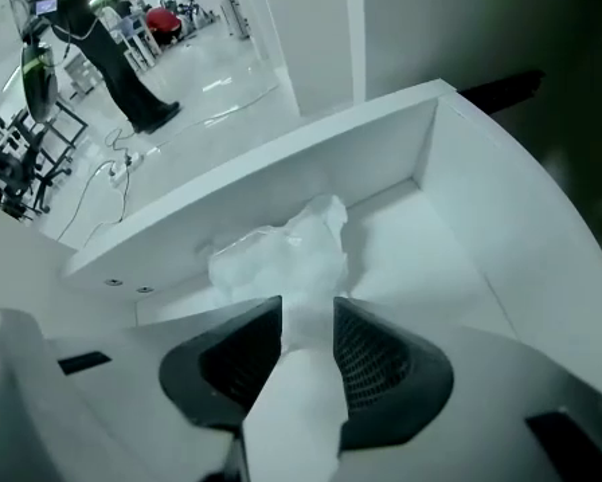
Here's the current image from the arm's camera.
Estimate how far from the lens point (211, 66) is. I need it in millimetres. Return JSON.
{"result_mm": 1122}
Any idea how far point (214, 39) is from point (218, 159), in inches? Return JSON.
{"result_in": 85.9}
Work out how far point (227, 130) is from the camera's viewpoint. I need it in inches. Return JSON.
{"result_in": 29.5}
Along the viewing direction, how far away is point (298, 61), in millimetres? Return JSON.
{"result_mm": 480}
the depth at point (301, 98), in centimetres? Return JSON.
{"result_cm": 60.7}
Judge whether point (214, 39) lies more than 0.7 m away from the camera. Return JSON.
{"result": true}
